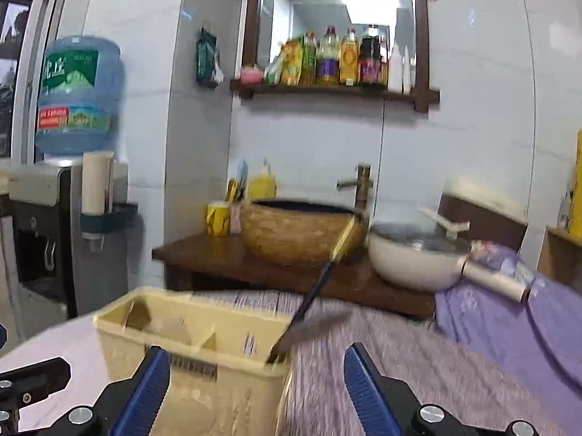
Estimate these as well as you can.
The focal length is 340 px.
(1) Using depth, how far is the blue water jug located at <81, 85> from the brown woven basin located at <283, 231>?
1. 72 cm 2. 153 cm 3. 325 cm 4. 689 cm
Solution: 1. 72 cm
